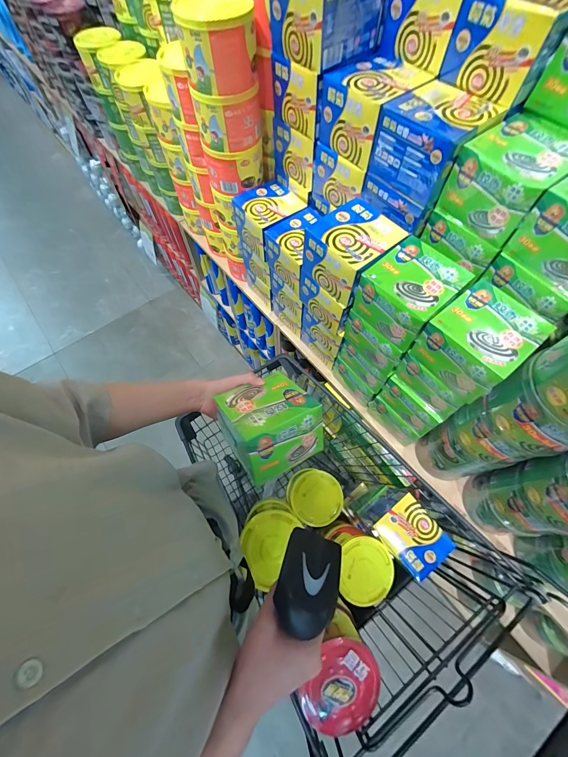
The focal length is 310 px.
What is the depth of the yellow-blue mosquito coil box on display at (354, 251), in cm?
58.6
